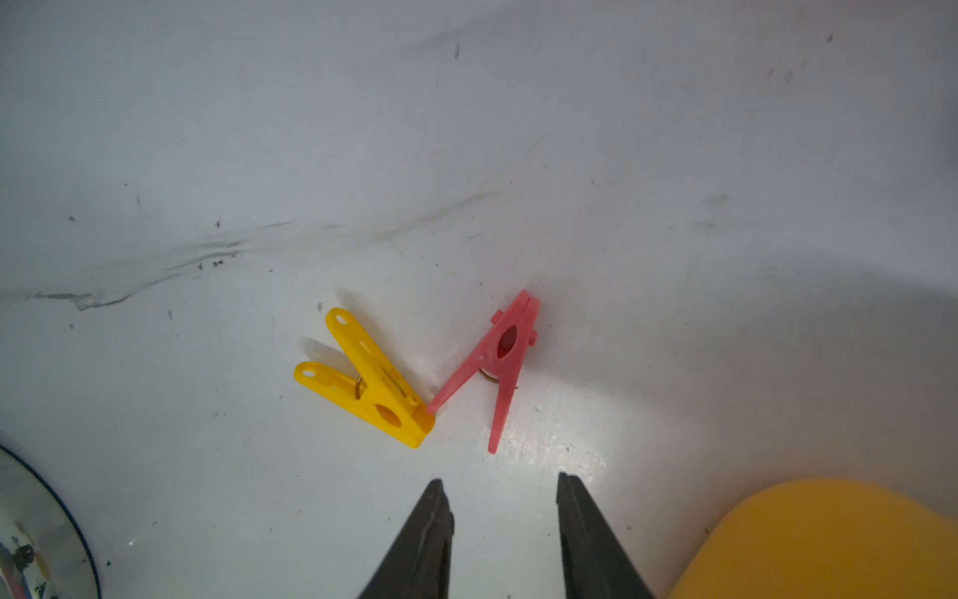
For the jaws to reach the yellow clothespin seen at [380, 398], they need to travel 4.1 cm left, 0.2 cm up and 3.3 cm forward.
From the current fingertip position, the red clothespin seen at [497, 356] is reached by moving 0.2 cm right, 2.1 cm up and 3.1 cm forward.
